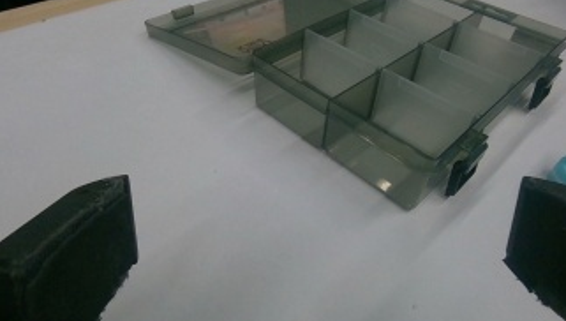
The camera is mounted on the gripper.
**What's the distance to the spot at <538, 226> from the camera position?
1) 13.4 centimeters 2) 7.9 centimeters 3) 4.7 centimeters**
2)

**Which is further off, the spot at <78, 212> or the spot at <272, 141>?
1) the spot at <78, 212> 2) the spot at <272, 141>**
2)

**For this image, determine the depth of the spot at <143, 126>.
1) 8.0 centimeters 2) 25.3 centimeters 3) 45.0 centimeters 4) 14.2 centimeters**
2)

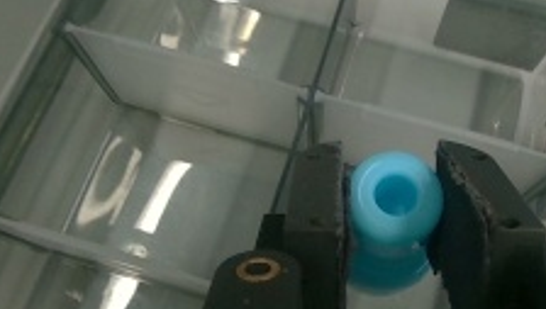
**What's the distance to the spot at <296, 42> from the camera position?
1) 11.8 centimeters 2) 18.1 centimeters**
2)

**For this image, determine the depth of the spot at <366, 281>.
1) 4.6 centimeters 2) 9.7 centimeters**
2)

